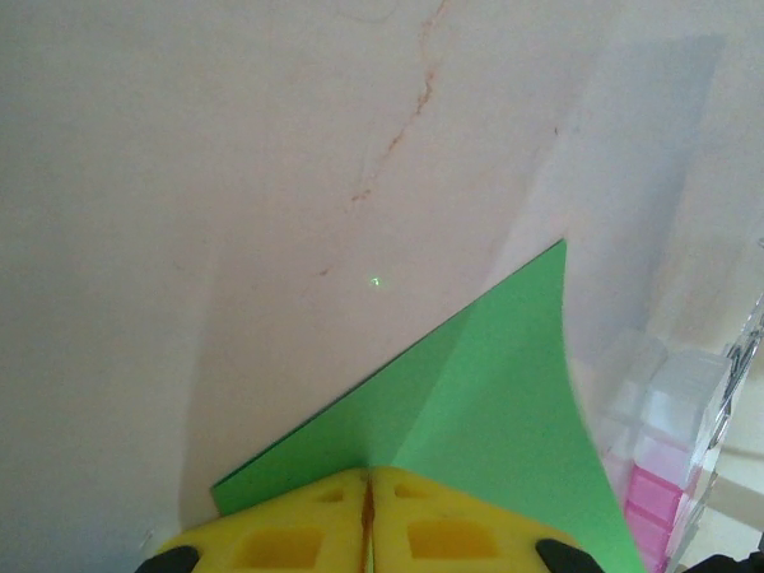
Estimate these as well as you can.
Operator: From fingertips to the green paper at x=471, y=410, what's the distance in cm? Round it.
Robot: 3
